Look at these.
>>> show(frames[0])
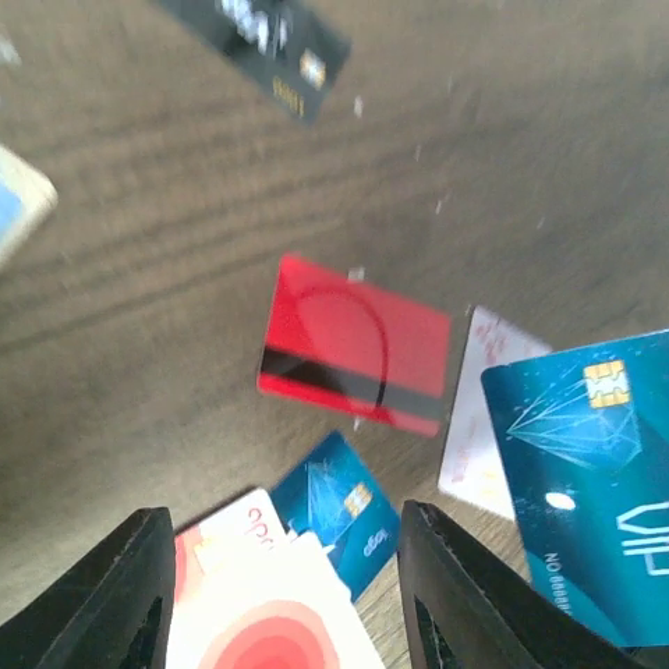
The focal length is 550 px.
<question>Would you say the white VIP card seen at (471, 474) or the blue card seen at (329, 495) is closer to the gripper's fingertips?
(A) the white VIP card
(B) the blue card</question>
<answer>B</answer>
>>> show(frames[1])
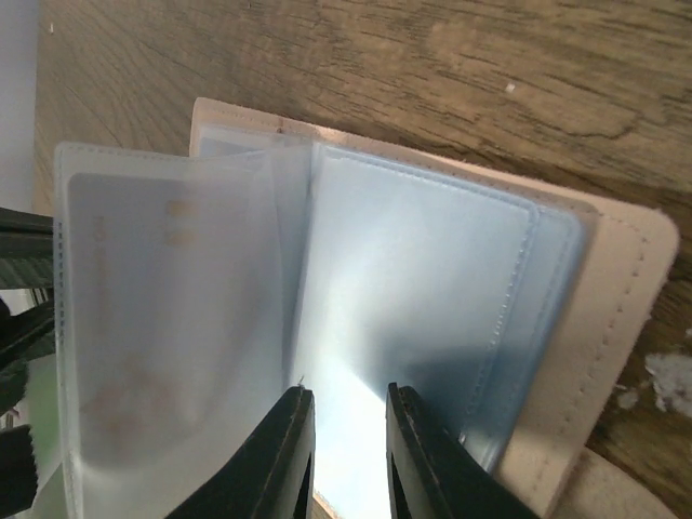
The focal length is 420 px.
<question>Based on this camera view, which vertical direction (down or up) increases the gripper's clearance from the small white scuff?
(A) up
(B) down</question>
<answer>B</answer>
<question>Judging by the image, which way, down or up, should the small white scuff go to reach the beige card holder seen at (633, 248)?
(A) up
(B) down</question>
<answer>A</answer>
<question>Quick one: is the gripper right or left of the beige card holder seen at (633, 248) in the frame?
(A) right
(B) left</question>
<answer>B</answer>
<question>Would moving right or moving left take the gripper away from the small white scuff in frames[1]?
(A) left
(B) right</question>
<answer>A</answer>
